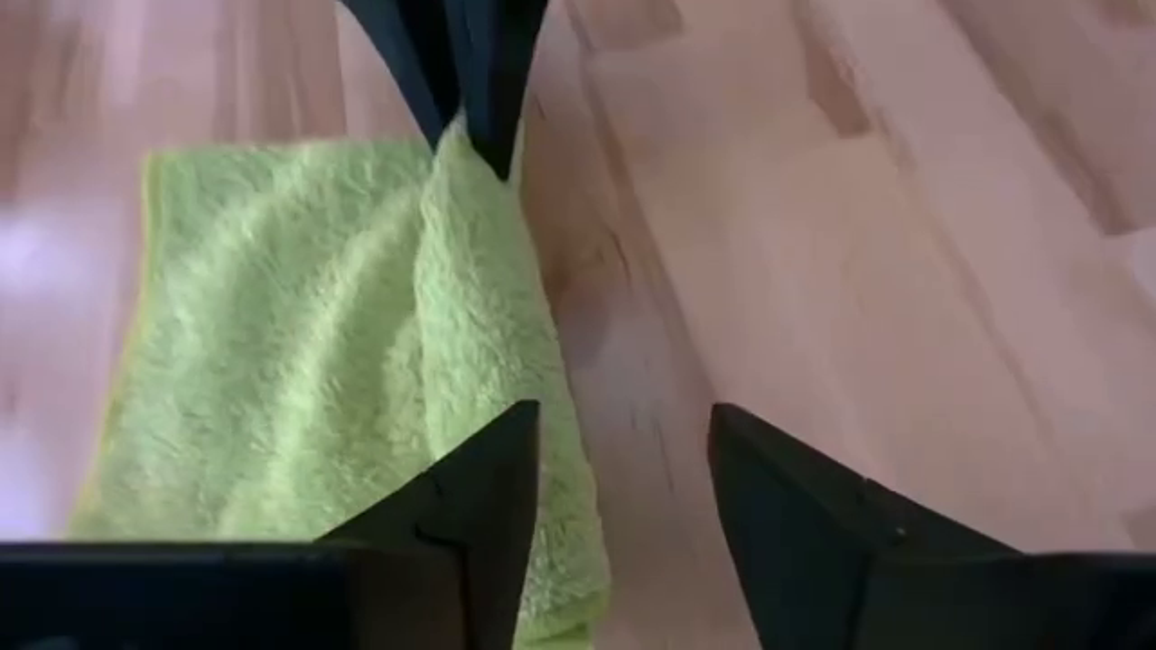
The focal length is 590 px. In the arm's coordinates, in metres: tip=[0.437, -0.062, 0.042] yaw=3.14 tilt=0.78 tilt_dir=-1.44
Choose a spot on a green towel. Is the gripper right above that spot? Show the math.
Green towel: at (344, 336)
Where the gripper would land: (646, 478)
Gap right in the image ≈ -0.086 m
Gap up in the image ≈ 0.042 m
Image right, in the arm's axes = (cos(yaw), sin(yaw)) = (cos(3.14), sin(3.14)) = (-1.000, 0.002)
Image up, in the arm's axes = (-sin(yaw), cos(yaw)) = (-0.002, -1.000)
Move = gap right · image right + gap up · image up = -0.086 · (-1.000, 0.002) + 0.042 · (-0.002, -1.000) = (0.086, -0.042) m
New position = tip + move = (0.437, -0.062) + (0.086, -0.042) = (0.523, -0.104) m
Length of the move = √(0.086² + (-0.042)²) = 0.096 m
Lined up (within 0.02 m)? 0.096 ≥ 0.02, so no
